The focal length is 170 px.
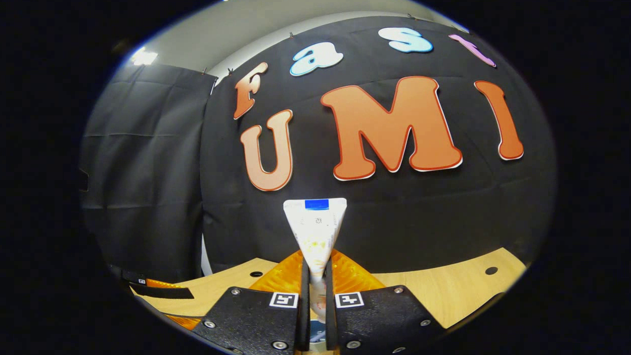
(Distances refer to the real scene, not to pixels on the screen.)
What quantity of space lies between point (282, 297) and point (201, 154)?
1165 mm

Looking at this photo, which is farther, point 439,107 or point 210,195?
point 210,195

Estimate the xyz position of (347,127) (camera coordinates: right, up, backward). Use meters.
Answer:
(0.098, 0.173, -0.469)

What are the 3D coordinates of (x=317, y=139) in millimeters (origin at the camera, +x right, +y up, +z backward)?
(6, 146, -536)

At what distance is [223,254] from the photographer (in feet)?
2.295

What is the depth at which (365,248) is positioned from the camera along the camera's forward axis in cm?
46.5

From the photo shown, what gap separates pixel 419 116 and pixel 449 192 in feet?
0.813

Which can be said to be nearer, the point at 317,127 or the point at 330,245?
the point at 330,245

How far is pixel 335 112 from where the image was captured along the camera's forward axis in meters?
0.487

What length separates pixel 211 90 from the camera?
1.091m

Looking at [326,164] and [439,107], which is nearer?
[439,107]

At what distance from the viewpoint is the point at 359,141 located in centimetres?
45.2

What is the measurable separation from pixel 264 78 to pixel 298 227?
3.167 feet

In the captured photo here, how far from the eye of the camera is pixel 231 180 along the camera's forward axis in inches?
32.06

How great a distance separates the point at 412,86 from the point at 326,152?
37.3 centimetres

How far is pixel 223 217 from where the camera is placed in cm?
78.3

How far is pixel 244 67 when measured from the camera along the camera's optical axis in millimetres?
897
